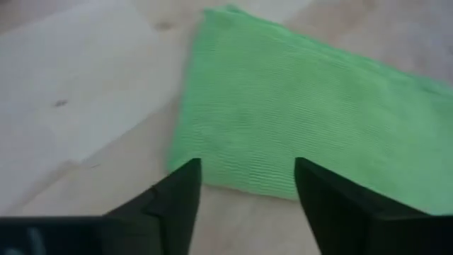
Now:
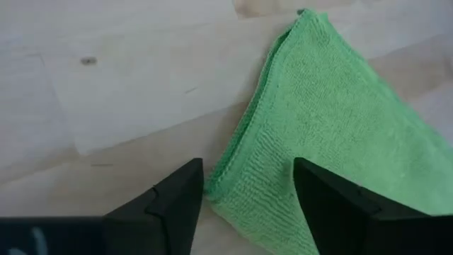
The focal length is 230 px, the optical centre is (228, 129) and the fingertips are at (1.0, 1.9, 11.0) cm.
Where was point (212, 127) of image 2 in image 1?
[164, 120]
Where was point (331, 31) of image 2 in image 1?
[236, 14]
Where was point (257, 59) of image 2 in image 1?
[183, 59]
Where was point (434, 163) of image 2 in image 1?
[364, 82]
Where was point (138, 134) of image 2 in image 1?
[111, 137]
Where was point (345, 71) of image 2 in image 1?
[260, 40]
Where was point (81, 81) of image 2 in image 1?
[60, 117]
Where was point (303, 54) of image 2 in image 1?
[217, 42]
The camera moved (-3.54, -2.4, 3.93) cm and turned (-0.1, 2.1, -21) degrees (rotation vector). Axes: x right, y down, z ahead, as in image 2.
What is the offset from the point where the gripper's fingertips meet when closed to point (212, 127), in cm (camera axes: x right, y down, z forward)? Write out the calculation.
Same point in image 1: (164, 120)
Lens distortion: small
With the camera's turn undone = (164, 120) rotated by (0.1, -2.1, 21) degrees = (163, 95)
Parallax in x = 163 − 212 = -49 px
Pixels from centre = 163 − 228 = -65 px
Depth = (focal length × move right − pixels from centre × move ahead) ÷ parallax = (230 × (-3.54) − (-65) × 3.93) ÷ (-49) = (-814.2 − (-255.45)) ÷ (-49) = -558.75 ÷ (-49) = 11.4 cm
Right of the camera = (x − centre x) × depth ÷ focal length = (212 − 228) × 11.4 ÷ 230 = -0.8 cm
Down from the camera = (y − centre y) × depth ÷ focal length = (127 − 129) × 11.4 ÷ 230 = -0.1 cm
From the fingertips = (right, down, depth) − fingertips = (-0.8, -0.1, 11.4) − (1.0, 1.9, 11.0) = (-1.8, -2.0, 0.4) cm
Would closing now pinch that exact spot? maybe
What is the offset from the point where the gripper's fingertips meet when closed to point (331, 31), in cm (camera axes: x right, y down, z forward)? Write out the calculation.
Same point in image 1: (236, 14)
Lens distortion: small
With the camera's turn undone = (236, 14) rotated by (0.1, -2.1, 21) degrees = (268, 23)
Parallax in x = 268 − 331 = -63 px
Pixels from centre = 268 − 228 = 40 px
Depth = (focal length × move right − pixels from centre × move ahead) ÷ parallax = (230 × (-3.54) − 40 × 3.93) ÷ (-63) = (-814.2 − 157.2) ÷ (-63) = -971.4 ÷ (-63) = 15.4 cm
Right of the camera = (x − centre x) × depth ÷ focal length = (331 − 228) × 15.4 ÷ 230 = 6.9 cm
Down from the camera = (y − centre y) × depth ÷ focal length = (31 − 129) × 15.4 ÷ 230 = -6.6 cm
From the fingertips = (right, down, depth) − fingertips = (6.9, -6.6, 15.4) − (1.0, 1.9, 11.0) = (5.9, -8.5, 4.4) cm
Would closing now pinch that exact spot? no
